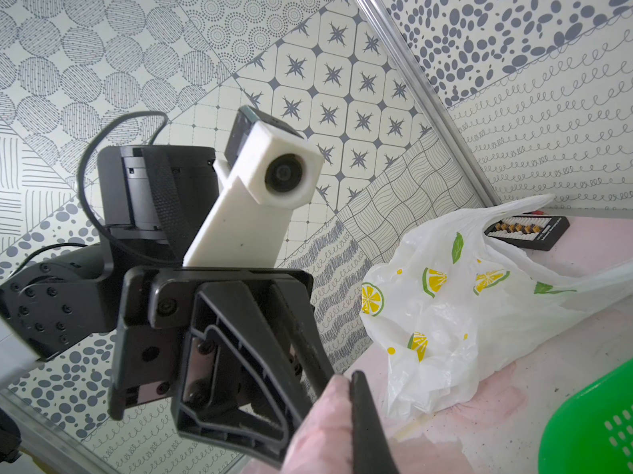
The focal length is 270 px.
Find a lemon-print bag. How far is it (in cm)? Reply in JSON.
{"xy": [462, 305], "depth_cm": 42.7}
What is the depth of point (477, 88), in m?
0.523
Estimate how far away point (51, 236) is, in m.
0.489
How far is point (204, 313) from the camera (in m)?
0.119
